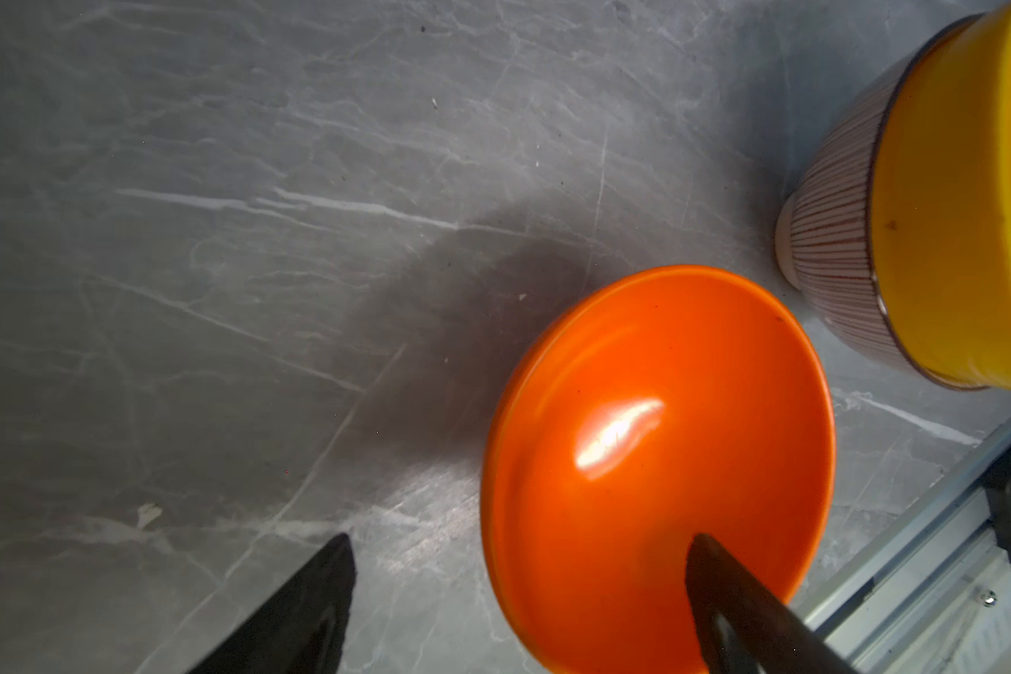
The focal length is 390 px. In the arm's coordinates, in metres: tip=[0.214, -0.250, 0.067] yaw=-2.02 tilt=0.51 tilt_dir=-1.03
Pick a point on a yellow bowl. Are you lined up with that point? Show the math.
Yellow bowl: at (978, 225)
Going straight down, the gripper lands at: (516, 535)
Error right in the image: about 0.109 m
Error up in the image: about 0.076 m
Image right, in the arm's axes = (cos(yaw), sin(yaw)) = (cos(-2.02), sin(-2.02)) = (-0.434, -0.901)
Image up, in the arm's axes = (-sin(yaw), cos(yaw)) = (0.901, -0.434)
Move = error right * image right + error up * image up = 0.109 * (-0.434, -0.901) + 0.076 * (0.901, -0.434) = (0.021, -0.131) m
New position = tip + move = (0.214, -0.250) + (0.021, -0.131) = (0.235, -0.381) m
Distance to move = sqrt(0.021^2 + (-0.131)^2) = 0.133 m
Lined up (within 0.02 m)? 0.133 >= 0.02, so no
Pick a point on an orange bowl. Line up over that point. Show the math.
Orange bowl: at (665, 426)
Going straight down, the gripper lands at: (516, 535)
Error right in the image: about 0.063 m
Error up in the image: about 0.016 m
Image right, in the arm's axes = (cos(yaw), sin(yaw)) = (cos(-2.02), sin(-2.02)) = (-0.434, -0.901)
Image up, in the arm's axes = (-sin(yaw), cos(yaw)) = (0.901, -0.434)
Move = error right * image right + error up * image up = 0.063 * (-0.434, -0.901) + 0.016 * (0.901, -0.434) = (-0.013, -0.064) m
New position = tip + move = (0.214, -0.250) + (-0.013, -0.064) = (0.201, -0.314) m
Distance to move = sqrt((-0.013)^2 + (-0.064)^2) = 0.065 m
Already lined up (within 0.02 m)? 0.065 >= 0.02, so no
